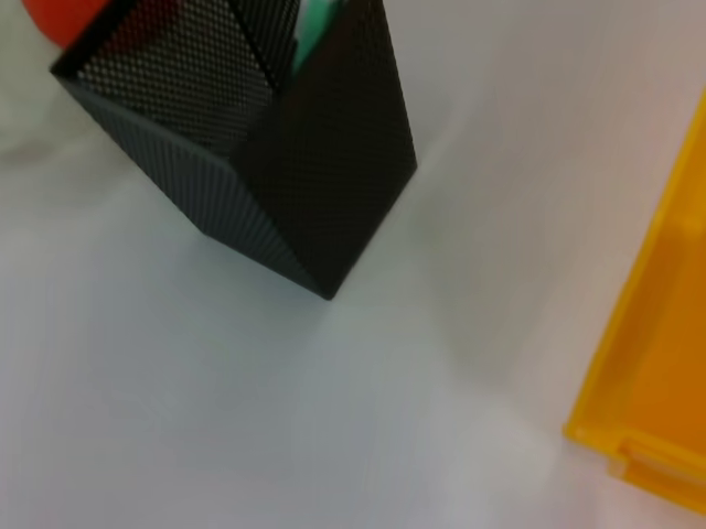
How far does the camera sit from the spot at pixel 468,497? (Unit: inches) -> 9.0
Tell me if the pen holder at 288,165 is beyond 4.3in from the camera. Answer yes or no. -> Yes.
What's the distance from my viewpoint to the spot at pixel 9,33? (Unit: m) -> 0.356
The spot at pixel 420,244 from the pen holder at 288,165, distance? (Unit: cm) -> 9.0
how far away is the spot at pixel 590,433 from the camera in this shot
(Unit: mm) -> 179
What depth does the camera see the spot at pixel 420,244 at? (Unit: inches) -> 10.7
